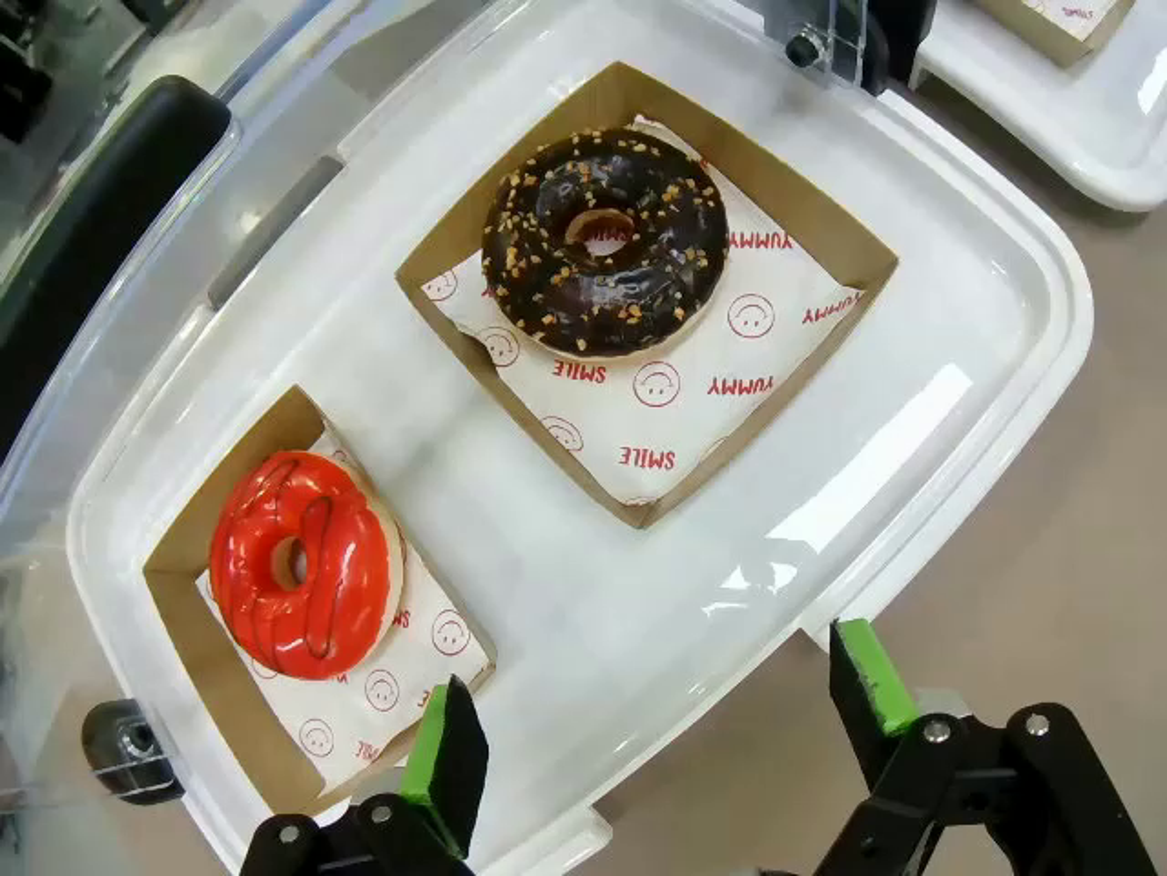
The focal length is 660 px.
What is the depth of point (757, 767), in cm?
22.5
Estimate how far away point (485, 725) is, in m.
0.242
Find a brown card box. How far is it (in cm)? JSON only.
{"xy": [609, 101], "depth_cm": 23.9}
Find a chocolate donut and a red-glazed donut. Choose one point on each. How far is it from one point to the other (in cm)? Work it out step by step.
Chocolate donut: pixel (589, 305), depth ≈ 22.4 cm
Red-glazed donut: pixel (310, 630), depth ≈ 23.5 cm
Offset across the image ≈ 16.1 cm
Depth offset = 23.5 − 22.4 = 1.1 cm
Straight-line distance = √(offset across the image² + depth offset²) = √(16.1² + 1.1²) = 16.1 cm
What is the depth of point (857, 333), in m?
0.230
